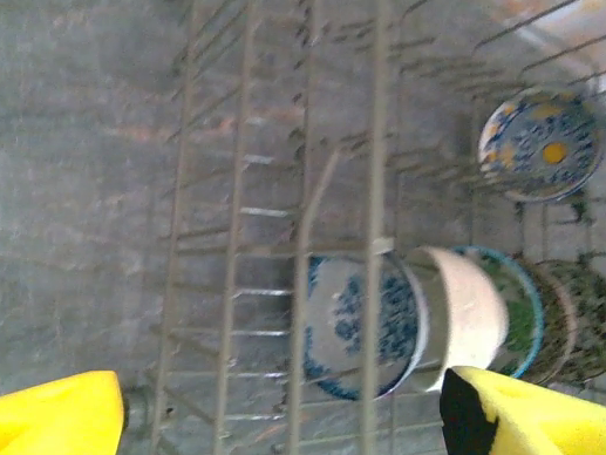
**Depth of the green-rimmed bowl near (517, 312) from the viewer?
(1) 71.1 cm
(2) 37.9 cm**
(2)

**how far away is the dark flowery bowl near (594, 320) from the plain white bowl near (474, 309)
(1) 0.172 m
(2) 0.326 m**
(1)

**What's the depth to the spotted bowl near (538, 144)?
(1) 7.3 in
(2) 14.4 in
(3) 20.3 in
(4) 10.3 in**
(3)

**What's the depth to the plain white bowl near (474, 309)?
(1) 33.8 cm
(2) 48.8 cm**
(1)

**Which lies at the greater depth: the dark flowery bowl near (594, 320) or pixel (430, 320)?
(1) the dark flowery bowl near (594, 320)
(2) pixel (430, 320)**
(1)

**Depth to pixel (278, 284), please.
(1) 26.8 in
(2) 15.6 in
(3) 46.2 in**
(2)

